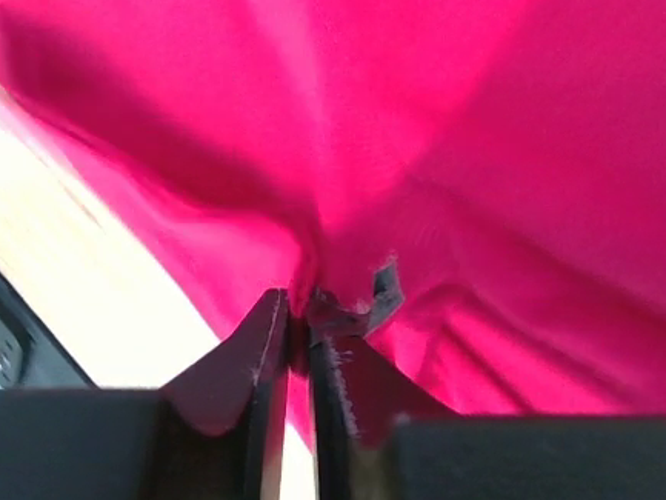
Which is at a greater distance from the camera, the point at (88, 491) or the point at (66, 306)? the point at (66, 306)
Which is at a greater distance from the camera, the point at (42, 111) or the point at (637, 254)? the point at (42, 111)
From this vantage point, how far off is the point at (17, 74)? 8.9 inches
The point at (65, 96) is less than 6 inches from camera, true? no
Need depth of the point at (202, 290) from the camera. 8.9 inches
